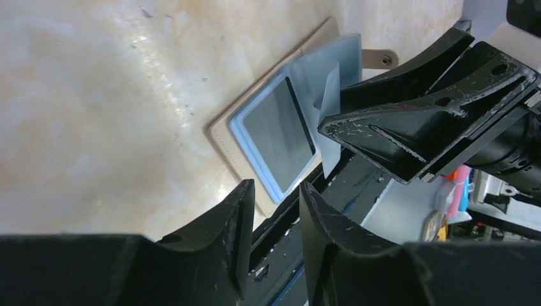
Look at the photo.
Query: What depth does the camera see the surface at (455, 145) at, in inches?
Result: ~7.5 in
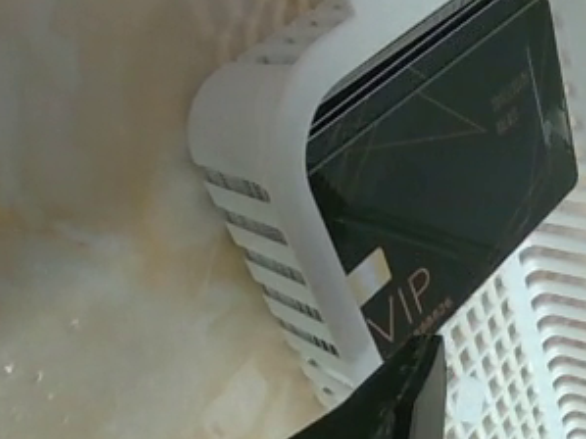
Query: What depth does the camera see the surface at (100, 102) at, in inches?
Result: ~6.4 in
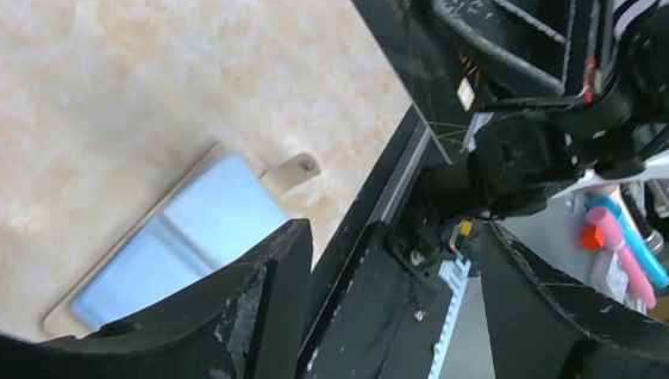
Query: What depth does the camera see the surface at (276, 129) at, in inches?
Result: ~16.5 in
